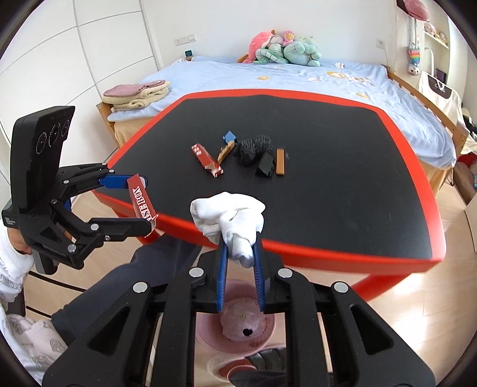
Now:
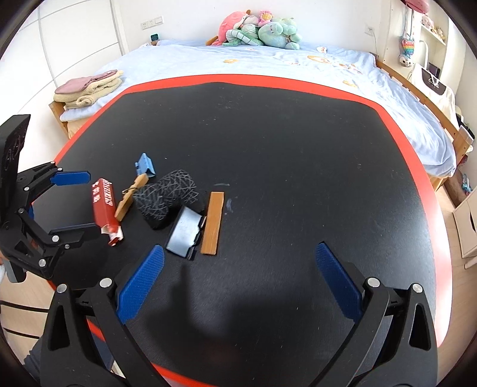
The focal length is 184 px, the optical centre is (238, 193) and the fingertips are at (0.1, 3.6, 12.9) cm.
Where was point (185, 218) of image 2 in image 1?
[267, 157]
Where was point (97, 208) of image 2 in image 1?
[201, 158]
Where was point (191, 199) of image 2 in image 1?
[269, 149]
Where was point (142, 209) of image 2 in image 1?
[244, 150]
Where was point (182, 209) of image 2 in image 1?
[264, 153]
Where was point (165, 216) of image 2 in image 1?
[253, 158]
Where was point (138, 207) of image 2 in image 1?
[241, 150]
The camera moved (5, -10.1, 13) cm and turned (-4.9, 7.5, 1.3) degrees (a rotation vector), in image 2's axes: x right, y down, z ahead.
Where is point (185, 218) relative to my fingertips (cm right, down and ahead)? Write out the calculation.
In image 1: (267, 157)
Lens distortion: small
Without the rotation = (267, 157) rotated by (4.9, -7.5, -1.3) degrees = (242, 140)
Disparity in y = 140 - 218 = -78 px
Pixels from centre = 140 - 193 = -53 px
Depth = (focal length * move down - pixels from centre * move ahead) / disparity = (184 * (-10.1) - (-53) * 13) / (-78) = (-1858.4 - (-689)) / (-78) = -1169.4 / (-78) = 15.0 cm
Right of the camera = (x - centre x) * depth / focal length = (185 - 238) * 15.0 / 184 = -4.3 cm
Down from the camera = (y - centre y) * depth / focal length = (218 - 193) * 15.0 / 184 = 2.0 cm
From the fingertips = (right, down, depth) - fingertips = (-4.3, 2.0, 15.0) - (0.1, 3.6, 12.9) = (-4.4, -1.6, 2.1) cm
Between the fingers? no
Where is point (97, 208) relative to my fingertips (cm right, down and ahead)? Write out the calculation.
In image 1: (201, 158)
Lens distortion: too large to triangulate
Depth ≈ 15.6 cm
Right of the camera ≈ -15.2 cm
Down from the camera ≈ 1.6 cm
From the fingertips = (right, down, depth) - fingertips = (-15.2, 1.6, 15.6) - (0.1, 3.6, 12.9) = (-15.3, -2.0, 2.7) cm
Between the fingers? no
